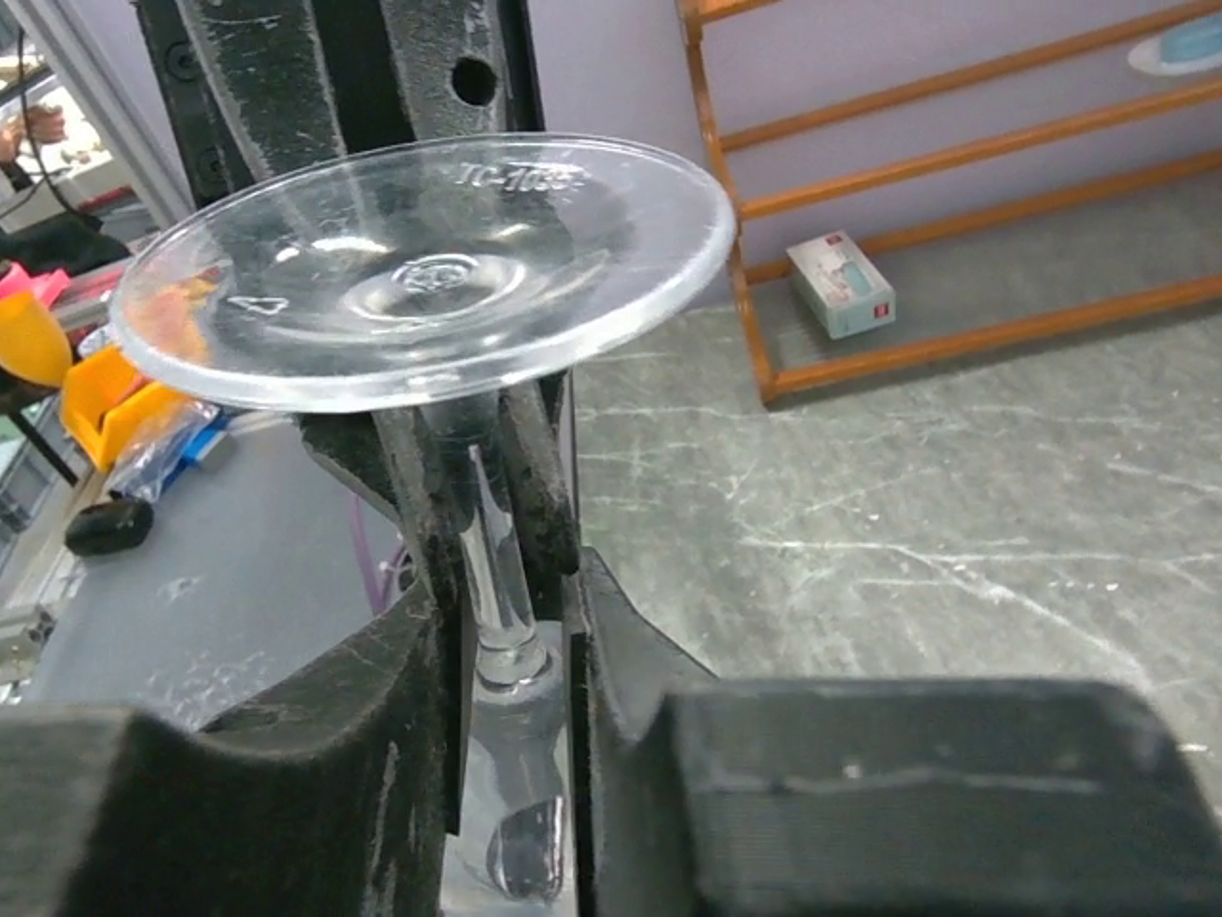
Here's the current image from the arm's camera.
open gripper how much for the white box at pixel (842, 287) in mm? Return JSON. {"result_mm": 67}
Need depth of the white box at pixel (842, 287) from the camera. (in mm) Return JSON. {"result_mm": 689}
